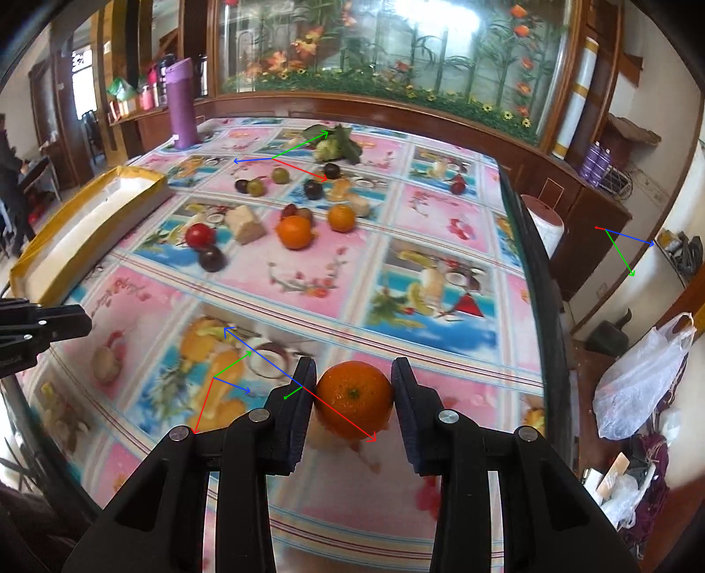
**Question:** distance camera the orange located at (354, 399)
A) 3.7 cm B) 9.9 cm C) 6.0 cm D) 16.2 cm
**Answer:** B)

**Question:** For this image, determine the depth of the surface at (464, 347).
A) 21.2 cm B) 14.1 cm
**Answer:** A)

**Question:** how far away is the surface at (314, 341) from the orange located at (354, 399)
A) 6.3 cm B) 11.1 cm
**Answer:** B)

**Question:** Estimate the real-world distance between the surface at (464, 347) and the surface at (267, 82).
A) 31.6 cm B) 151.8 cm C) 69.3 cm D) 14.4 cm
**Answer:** B)

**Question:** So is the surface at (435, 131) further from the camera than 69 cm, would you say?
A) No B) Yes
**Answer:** B)

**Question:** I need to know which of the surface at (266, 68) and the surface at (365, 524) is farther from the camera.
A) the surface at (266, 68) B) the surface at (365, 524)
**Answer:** A)

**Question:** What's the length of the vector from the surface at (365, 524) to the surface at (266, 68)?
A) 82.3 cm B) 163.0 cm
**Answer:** B)

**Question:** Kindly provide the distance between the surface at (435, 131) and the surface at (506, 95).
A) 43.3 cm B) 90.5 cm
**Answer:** A)

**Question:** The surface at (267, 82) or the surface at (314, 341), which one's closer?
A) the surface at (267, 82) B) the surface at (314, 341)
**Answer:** B)

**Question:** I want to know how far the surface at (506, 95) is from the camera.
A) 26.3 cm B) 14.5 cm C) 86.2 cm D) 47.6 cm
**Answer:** C)

